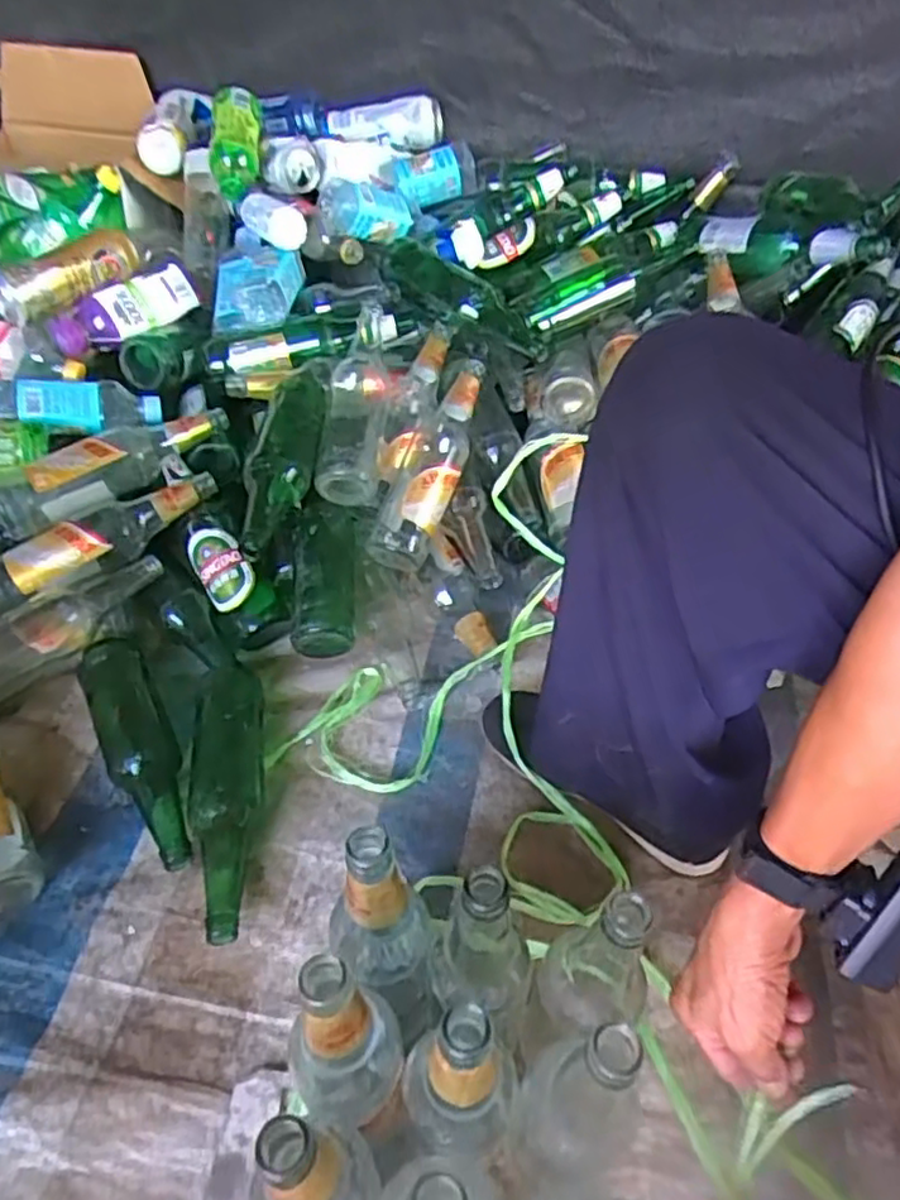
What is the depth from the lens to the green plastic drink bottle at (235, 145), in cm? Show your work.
Opposite edges: (237, 86), (232, 204)
Physical size across the view: about 15.4 cm
Size in the image = sqrt((237 - 232)^2 + (204 - 86)^2) = 118 px
Focal length: about 790 px
Distance = focal length * physical size / size in the image = 790 * 15.4 / 118 = 103.1 cm
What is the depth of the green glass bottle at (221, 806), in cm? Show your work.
Opposite edges: (224, 666), (222, 944)
Physical size across the view: about 25.8 cm
Size in the image = sqrt((224 - 222)^2 + (944 - 666)^2) = 278 px
Distance = focal length * physical size / size in the image = 790 * 25.8 / 278 = 73.3 cm
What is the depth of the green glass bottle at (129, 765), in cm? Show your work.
Opposite edges: (103, 641), (179, 868)
Physical size across the view: about 23.2 cm
Size in the image = sqrt((179 - 103)^2 + (868 - 641)^2) = 239 px
Distance = focal length * physical size / size in the image = 790 * 23.2 / 239 = 76.7 cm
